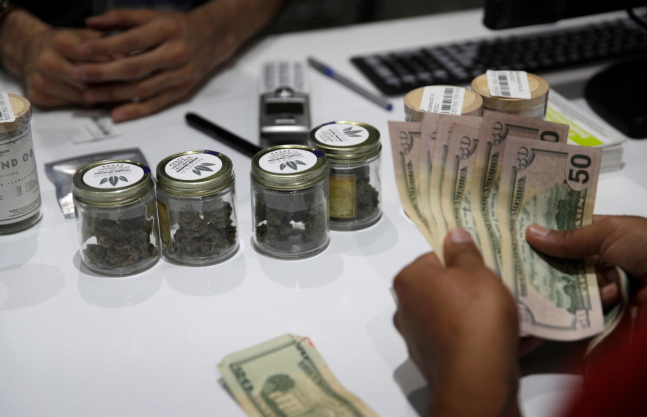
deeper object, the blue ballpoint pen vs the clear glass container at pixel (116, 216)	the blue ballpoint pen
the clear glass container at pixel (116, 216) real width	6.0 cm
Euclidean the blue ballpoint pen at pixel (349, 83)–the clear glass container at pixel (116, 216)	39.2 cm
